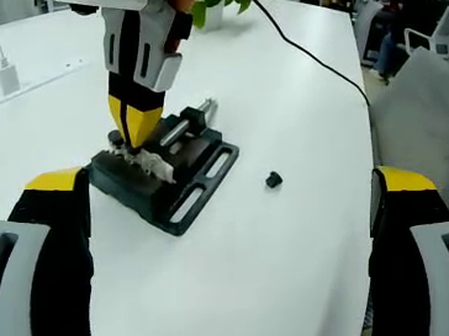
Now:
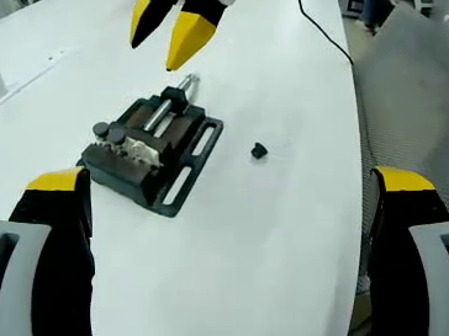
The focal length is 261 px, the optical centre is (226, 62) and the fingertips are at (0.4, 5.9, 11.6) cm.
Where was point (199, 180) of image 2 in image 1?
[210, 202]
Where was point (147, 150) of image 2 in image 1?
[161, 165]
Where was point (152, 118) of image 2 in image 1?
[169, 135]
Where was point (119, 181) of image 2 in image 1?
[126, 192]
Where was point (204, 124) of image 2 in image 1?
[220, 149]
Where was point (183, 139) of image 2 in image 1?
[198, 160]
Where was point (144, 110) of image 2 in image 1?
[161, 126]
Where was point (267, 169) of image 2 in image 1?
[280, 199]
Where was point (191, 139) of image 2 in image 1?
[206, 161]
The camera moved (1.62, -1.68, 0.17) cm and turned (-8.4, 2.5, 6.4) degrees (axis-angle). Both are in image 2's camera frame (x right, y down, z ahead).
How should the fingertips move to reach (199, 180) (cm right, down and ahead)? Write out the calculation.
Match in image 1: (210, 202)
Lens distortion: too large to triangulate
Depth ≈ 26.5 cm
Right of the camera ≈ -3.0 cm
Down from the camera ≈ 13.0 cm
From the fingertips = (right, down, depth) − fingertips = (-3.0, 13.0, 26.5) − (0.4, 5.9, 11.6) = (-3.4, 7.1, 14.9) cm
Is that point where the fingertips would close? no
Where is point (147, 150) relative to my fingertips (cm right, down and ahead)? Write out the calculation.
Match in image 1: (161, 165)
Lens distortion: noticeable, but triangulation still works here
Corrected for the turn = (161, 165) rotated by (8.4, -2.5, -6.4) degrees = (162, 131)
Shift in y = 131 − 150 = -19 px
Pixels from centre = 131 − 62 = 69 px
Depth = (focal length × move down − pixels from centre × move ahead) ÷ shift = (261 × (-1.68) − 69 × 0.17) ÷ (-19) = (-438.48 − 11.73) ÷ (-19) = -450.21 ÷ (-19) = 23.7 cm
Right of the camera ≈ -7.7 cm
Down from the camera ≈ 8.7 cm
From the fingertips = (right, down, depth) − fingertips = (-7.7, 8.7, 23.7) − (0.4, 5.9, 11.6) = (-8.1, 2.8, 12.1) cm
Is that point where the fingertips would close? no
